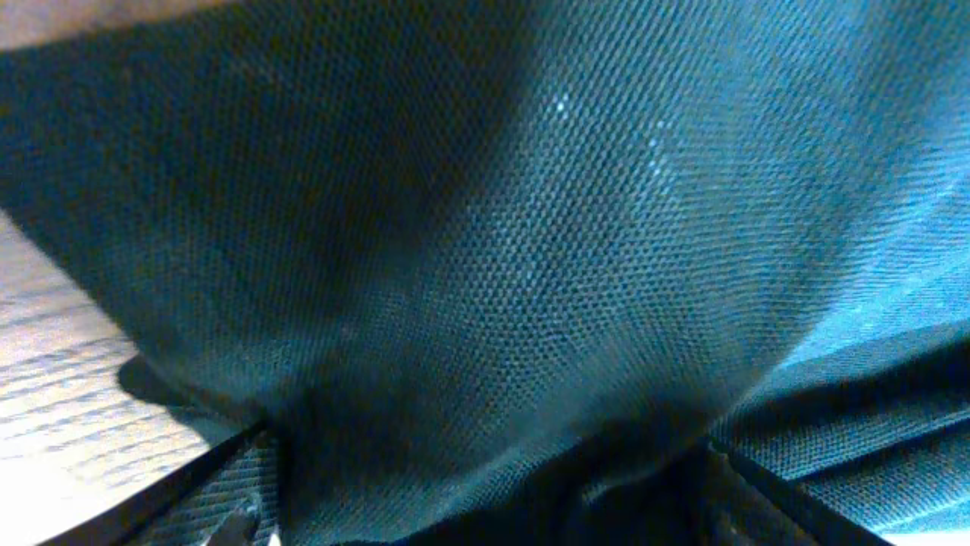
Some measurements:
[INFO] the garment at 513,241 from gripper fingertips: 4.9cm
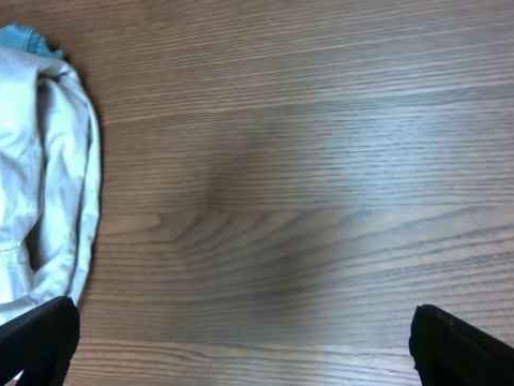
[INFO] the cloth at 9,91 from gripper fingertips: 26.3cm
